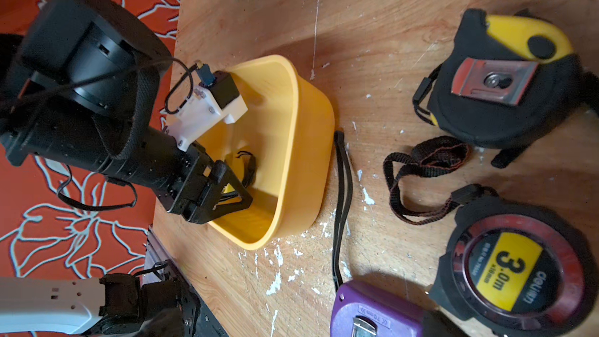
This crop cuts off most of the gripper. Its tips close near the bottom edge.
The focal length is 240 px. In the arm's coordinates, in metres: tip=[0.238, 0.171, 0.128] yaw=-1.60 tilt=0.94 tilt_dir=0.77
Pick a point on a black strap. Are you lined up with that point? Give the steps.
Black strap: at (343, 160)
Where the gripper would land if it went straight down: (421, 278)
Offset right in the picture ≈ -0.062 m
Offset up in the picture ≈ 0.091 m
Picture right, in the arm's axes = (cos(yaw), sin(yaw)) = (cos(-1.60), sin(-1.60)) = (-0.029, -1.000)
Picture up, in the arm's axes = (-sin(yaw), cos(yaw)) = (1.000, -0.029)
Move = offset right * picture right + offset up * picture up = -0.062 * (-0.029, -1.000) + 0.091 * (1.000, -0.029) = (0.093, 0.059) m
New position = tip + move = (0.238, 0.171) + (0.093, 0.059) = (0.331, 0.230) m
Distance to move = sqrt(0.093^2 + 0.059^2) = 0.110 m
Lined up (within 0.02 m)? 0.110 >= 0.02, so no
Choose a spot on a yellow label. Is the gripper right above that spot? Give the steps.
Yellow label: at (515, 256)
Where the gripper would land if it went straight down: (421, 278)
Offset right in the picture ≈ 0.057 m
Offset up in the picture ≈ 0.024 m
Picture right, in the arm's axes = (cos(yaw), sin(yaw)) = (cos(-1.60), sin(-1.60)) = (-0.029, -1.000)
Picture up, in the arm's axes = (-sin(yaw), cos(yaw)) = (1.000, -0.029)
Move = offset right * picture right + offset up * picture up = 0.057 * (-0.029, -1.000) + 0.024 * (1.000, -0.029) = (0.022, -0.058) m
New position = tip + move = (0.238, 0.171) + (0.022, -0.058) = (0.260, 0.113) m
Distance to move = sqrt(0.022^2 + (-0.058)^2) = 0.062 m
Lined up (within 0.02 m)? 0.062 >= 0.02, so no
